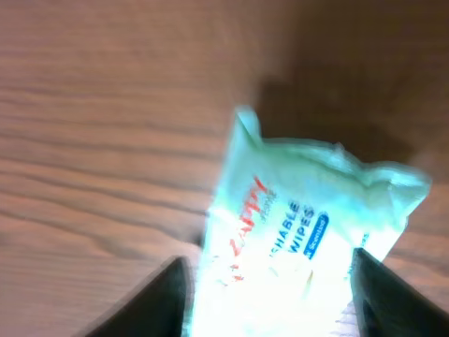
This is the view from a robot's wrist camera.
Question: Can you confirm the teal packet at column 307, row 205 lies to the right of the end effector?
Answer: Yes.

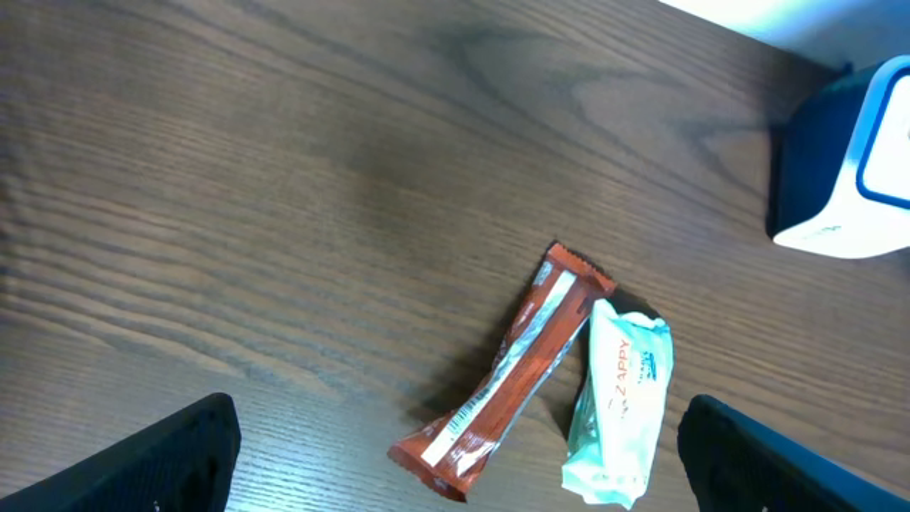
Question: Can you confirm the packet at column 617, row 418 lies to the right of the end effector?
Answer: Yes.

